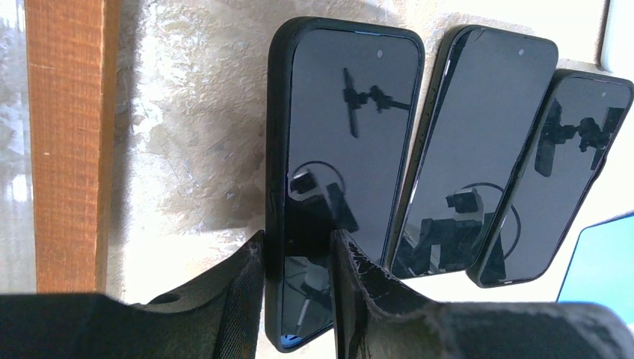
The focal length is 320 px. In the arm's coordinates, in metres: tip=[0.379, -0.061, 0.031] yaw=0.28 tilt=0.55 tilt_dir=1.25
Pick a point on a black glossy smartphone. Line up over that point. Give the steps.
Black glossy smartphone: pixel (496, 63)
Where the gripper would land: (304, 236)
Offset right in the image ≈ 0.101 m
Offset up in the image ≈ 0.075 m
Image right, in the arm's axes = (cos(yaw), sin(yaw)) = (cos(0.28), sin(0.28)) = (0.961, 0.276)
Image up, in the arm's axes = (-sin(yaw), cos(yaw)) = (-0.276, 0.961)
Move = offset right × image right + offset up × image up = 0.101 × (0.961, 0.276) + 0.075 × (-0.276, 0.961) = (0.076, 0.100) m
New position = tip + move = (0.379, -0.061) + (0.076, 0.100) = (0.455, 0.039) m
Distance to move = √(0.076² + 0.100²) = 0.126 m
Lined up already (within 0.02 m)? 0.126 ≥ 0.02, so no
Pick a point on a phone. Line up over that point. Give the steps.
Phone: pixel (346, 65)
Where the gripper would land: (304, 236)
Offset right in the image ≈ 0.018 m
Offset up in the image ≈ 0.075 m
Image right, in the arm's axes = (cos(yaw), sin(yaw)) = (cos(0.28), sin(0.28)) = (0.961, 0.276)
Image up, in the arm's axes = (-sin(yaw), cos(yaw)) = (-0.276, 0.961)
Move = offset right × image right + offset up × image up = 0.018 × (0.961, 0.276) + 0.075 × (-0.276, 0.961) = (-0.003, 0.077) m
New position = tip + move = (0.379, -0.061) + (-0.003, 0.077) = (0.376, 0.016) m
Distance to move = √((-0.003)² + 0.077²) = 0.077 m
Lined up already (within 0.02 m)? 0.077 ≥ 0.02, so no
